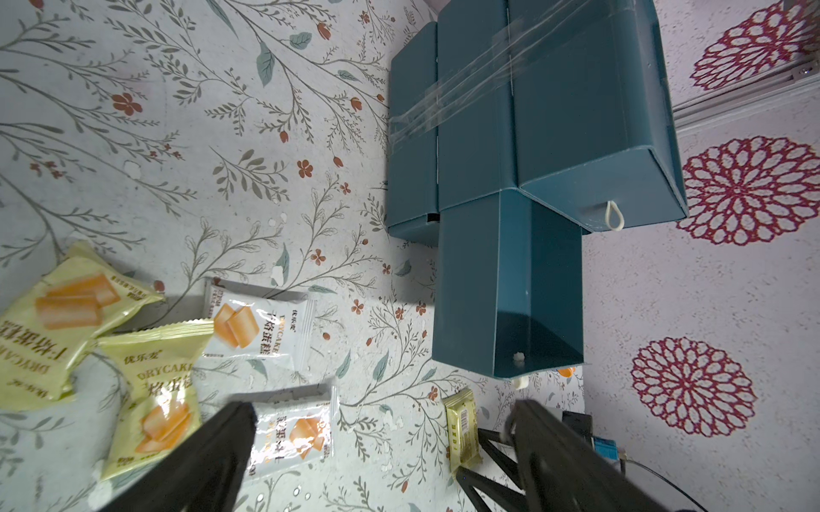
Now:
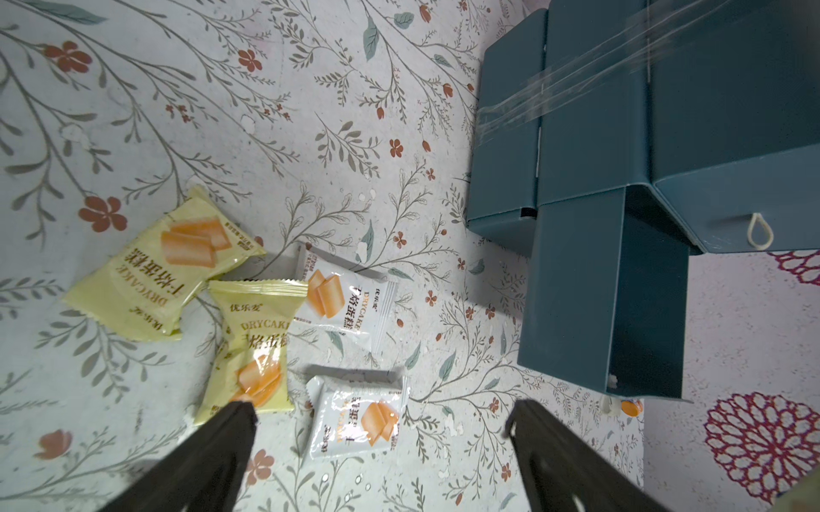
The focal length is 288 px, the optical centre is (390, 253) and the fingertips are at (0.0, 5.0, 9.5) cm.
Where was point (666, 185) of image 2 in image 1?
[530, 187]
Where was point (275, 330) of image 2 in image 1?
[176, 374]
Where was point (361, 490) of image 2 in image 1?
[300, 500]
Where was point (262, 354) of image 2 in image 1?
[166, 398]
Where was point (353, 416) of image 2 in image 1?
[281, 435]
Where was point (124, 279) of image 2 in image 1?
out of view
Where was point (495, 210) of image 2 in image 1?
[407, 217]
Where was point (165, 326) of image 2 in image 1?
[50, 392]
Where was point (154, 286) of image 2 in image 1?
[32, 355]
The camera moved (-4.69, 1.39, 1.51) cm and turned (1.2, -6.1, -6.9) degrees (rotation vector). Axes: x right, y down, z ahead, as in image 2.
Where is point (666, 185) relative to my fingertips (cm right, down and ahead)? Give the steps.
Match in image 1: (530, 187)
Lens distortion: small
With the camera's turn undone = (530, 187) rotated by (-1.2, 6.1, 6.9) degrees = (577, 210)
Shift in x = 577 − 666 = -89 px
Pixels from centre = 577 − 390 = 187 px
Depth = (focal length × move right − pixels from centre × move ahead) / shift = (288 × (-4.69) − 187 × 1.51) / (-89) = (-1350.72 − 282.37) / (-89) = -1633.09 / (-89) = 18.3 cm
Right of the camera ≈ 17.7 cm
Down from the camera ≈ -4.1 cm
Offset = (right, down, depth) − fingertips = (17.7, -4.1, 18.3) − (0.0, 5.0, 9.5) = (17.7, -9.1, 8.8) cm
Between the fingers? no
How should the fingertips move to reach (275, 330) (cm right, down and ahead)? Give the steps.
Match in image 1: (176, 374)
Lens distortion: small
With the camera's turn undone = (176, 374) rotated by (-1.2, 6.1, 6.9) degrees = (207, 349)
Shift in x = 207 − 275 = -68 px
Pixels from centre = 207 − 390 = -183 px
Depth = (focal length × move right − pixels from centre × move ahead) / shift = (288 × (-4.69) − (-183) × 1.51) / (-68) = (-1350.72 − (-276.33)) / (-68) = -1074.39 / (-68) = 15.8 cm
Right of the camera ≈ -6.3 cm
Down from the camera ≈ 3.9 cm
Offset = (right, down, depth) − fingertips = (-6.3, 3.9, 15.8) − (0.0, 5.0, 9.5) = (-6.3, -1.1, 6.3) cm
Between the fingers? no
